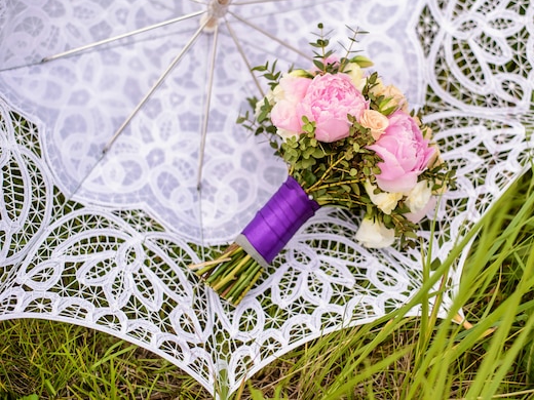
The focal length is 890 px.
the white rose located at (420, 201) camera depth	1001 mm.
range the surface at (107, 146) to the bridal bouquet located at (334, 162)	266 mm.
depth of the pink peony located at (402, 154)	952 mm.
